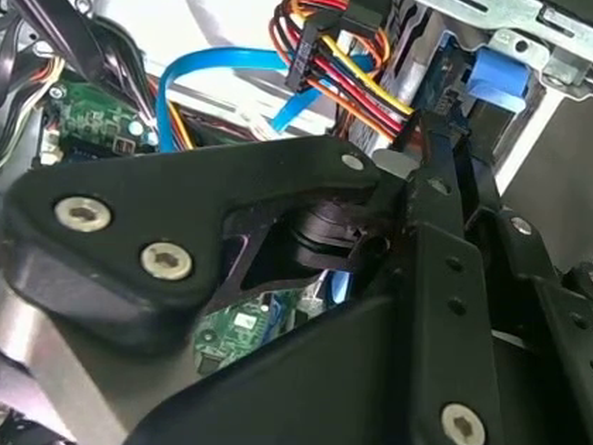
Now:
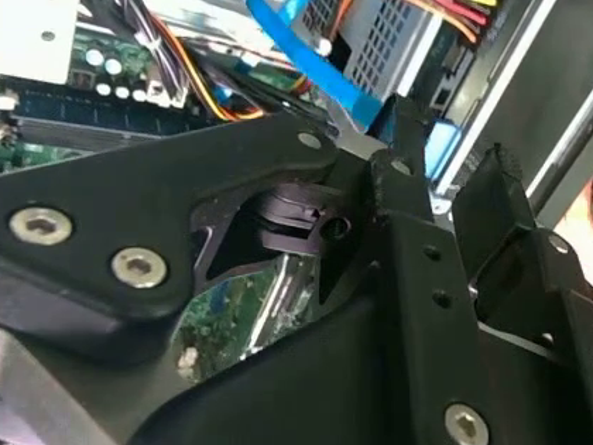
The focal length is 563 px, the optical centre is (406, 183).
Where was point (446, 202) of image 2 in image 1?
hidden
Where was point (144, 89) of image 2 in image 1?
hidden
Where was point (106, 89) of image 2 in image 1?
hidden
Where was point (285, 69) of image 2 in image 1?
hidden
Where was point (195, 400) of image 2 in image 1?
on the gripper
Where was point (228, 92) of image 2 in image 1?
hidden
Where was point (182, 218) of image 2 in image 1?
on the gripper
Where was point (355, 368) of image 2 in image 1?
on the gripper
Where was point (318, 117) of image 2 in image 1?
hidden
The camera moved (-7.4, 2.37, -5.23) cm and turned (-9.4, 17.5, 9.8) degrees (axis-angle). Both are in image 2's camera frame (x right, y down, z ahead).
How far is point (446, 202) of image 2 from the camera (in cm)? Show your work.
Same point in image 1: hidden, so can't triangulate
Depth by eye ≈ 26.3 cm
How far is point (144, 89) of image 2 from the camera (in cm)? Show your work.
Same point in image 1: hidden, so can't triangulate
Depth by eye ≈ 30.8 cm
